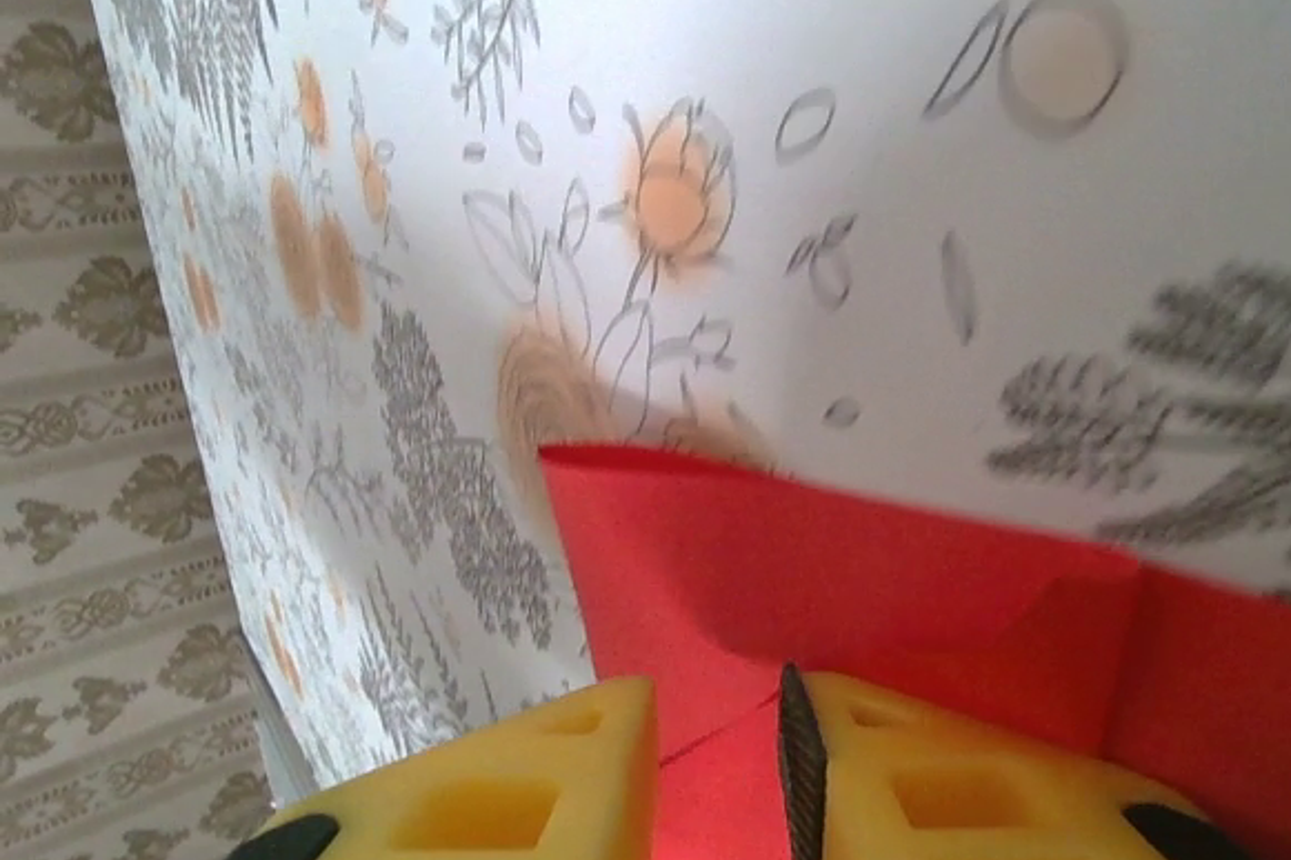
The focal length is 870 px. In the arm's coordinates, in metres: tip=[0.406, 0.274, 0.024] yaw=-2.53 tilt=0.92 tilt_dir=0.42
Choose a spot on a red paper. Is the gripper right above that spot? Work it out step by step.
Red paper: at (718, 572)
Where the gripper would land: (787, 680)
Offset right in the picture ≈ -0.011 m
Offset up in the picture ≈ 0.009 m
Picture right, in the arm's axes = (cos(yaw), sin(yaw)) = (cos(-2.53), sin(-2.53)) = (-0.819, -0.574)
Picture up, in the arm's axes = (-sin(yaw), cos(yaw)) = (0.574, -0.819)
Move = offset right × picture right + offset up × picture up = -0.011 × (-0.819, -0.574) + 0.009 × (0.574, -0.819) = (0.014, -0.001) m
Target = tip + move = (0.406, 0.274) + (0.014, -0.001) = (0.420, 0.273) m
Length of the move = √(0.014² + (-0.001)²) = 0.014 m
Lined up (within 0.02 m)? 0.014 < 0.02, so yes
